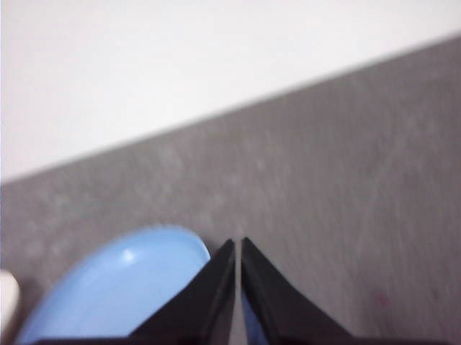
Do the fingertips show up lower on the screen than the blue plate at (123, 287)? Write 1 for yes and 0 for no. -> 0
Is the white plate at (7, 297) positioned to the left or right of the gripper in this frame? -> left
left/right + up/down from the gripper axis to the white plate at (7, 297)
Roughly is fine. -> left by 28 centimeters, down by 22 centimeters
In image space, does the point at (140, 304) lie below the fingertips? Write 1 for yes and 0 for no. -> 1
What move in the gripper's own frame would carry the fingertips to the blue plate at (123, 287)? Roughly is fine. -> left by 12 centimeters, down by 18 centimeters, forward by 18 centimeters
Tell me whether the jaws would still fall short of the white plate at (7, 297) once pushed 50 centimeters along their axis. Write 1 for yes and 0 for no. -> 0
